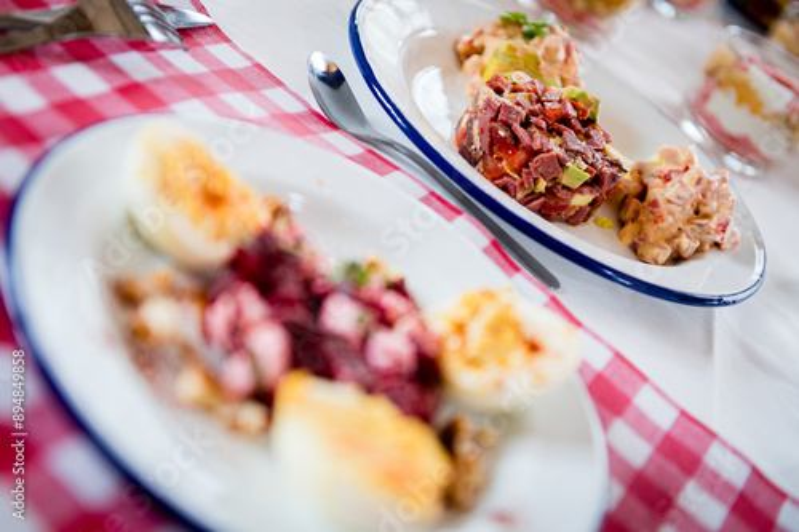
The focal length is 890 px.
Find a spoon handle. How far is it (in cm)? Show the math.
Position in the image: (472, 210)
Opposite edges: (361, 136), (560, 286)
Size in pixels = √((560 - 361)² + (286 - 136)²) = 249 px
True size ≈ 11.2 cm
Distance from the camera = focal length · true size / size in pixels = 890 · 11.2 / 249 = 40.0 cm
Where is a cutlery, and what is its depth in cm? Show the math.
Position in the image: (363, 131)
Opposite edges: (309, 71), (558, 285)
Size in pixels = √((558 - 309)² + (285 - 71)²) = 328 px
True size ≈ 15.8 cm
Distance from the camera = focal length · true size / size in pixels = 890 · 15.8 / 328 = 42.9 cm
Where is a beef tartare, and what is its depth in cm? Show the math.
Position in the image: (540, 146)
Opposite edges: (473, 99), (609, 195)
Size in pixels = √((609 - 473)² + (195 - 99)²) = 166 px
True size ≈ 8.1 cm
Distance from the camera = focal length · true size / size in pixels = 890 · 8.1 / 166 = 43.4 cm
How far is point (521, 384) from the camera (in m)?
0.304
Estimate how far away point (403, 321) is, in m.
0.304
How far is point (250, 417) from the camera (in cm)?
27.9
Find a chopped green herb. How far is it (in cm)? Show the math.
Position in the image: (526, 24)
Opposite edges: (500, 15), (545, 32)
Size in pixels = √((545 - 500)² + (32 - 15)²) = 48 px
True size ≈ 2.8 cm
Distance from the camera = focal length · true size / size in pixels = 890 · 2.8 / 48 = 51.9 cm
